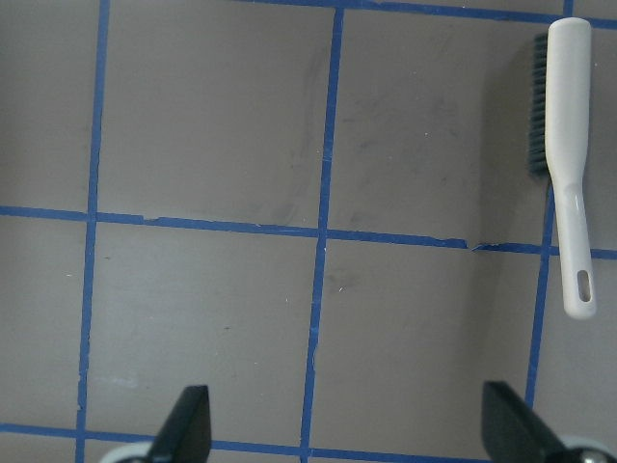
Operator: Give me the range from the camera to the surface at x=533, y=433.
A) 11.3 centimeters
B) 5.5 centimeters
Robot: A
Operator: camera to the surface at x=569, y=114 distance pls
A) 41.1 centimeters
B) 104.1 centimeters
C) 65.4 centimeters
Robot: A
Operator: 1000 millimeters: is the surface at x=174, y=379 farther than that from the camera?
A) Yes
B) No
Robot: B
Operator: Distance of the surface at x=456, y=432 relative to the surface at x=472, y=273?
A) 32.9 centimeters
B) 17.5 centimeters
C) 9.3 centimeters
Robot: B
